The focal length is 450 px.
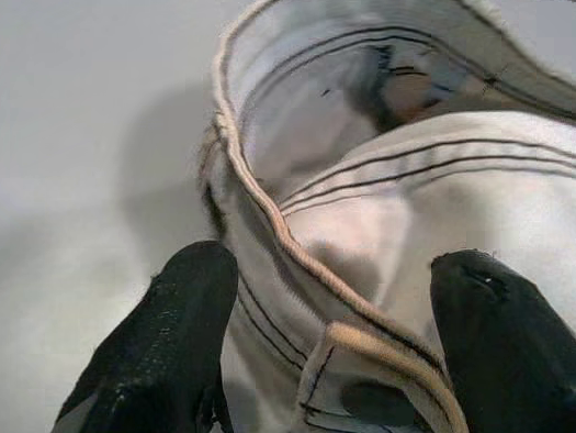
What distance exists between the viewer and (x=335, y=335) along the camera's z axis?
0.289 ft

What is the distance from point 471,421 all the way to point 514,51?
139mm

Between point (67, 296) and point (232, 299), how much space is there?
4.37 inches

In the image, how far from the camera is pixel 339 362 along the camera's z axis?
9.1cm

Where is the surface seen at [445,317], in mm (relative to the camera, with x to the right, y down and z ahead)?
(32, 20, 87)

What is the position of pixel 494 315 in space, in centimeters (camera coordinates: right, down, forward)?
(3.6, 1.7, 7.5)

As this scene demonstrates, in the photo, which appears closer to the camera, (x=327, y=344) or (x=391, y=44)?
(x=327, y=344)

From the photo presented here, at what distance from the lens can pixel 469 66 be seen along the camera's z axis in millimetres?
179

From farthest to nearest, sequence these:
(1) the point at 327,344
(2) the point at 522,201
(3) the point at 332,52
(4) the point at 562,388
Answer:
(3) the point at 332,52
(2) the point at 522,201
(1) the point at 327,344
(4) the point at 562,388

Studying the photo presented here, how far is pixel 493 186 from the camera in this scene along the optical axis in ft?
0.441

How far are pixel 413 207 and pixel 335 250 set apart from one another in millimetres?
31

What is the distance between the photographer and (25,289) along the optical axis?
0.574 ft

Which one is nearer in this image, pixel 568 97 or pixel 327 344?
pixel 327 344

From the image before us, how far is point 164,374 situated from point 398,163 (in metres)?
0.112

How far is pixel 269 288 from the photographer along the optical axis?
0.394 feet

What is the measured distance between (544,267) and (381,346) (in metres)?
0.068

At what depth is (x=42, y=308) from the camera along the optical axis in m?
0.172

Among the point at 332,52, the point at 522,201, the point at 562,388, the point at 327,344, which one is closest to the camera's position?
the point at 562,388

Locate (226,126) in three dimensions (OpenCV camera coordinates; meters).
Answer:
(-0.018, -0.026, 0.132)

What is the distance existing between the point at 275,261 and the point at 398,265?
4.3 centimetres

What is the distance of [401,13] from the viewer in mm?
172

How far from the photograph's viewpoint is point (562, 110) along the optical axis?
15.9cm
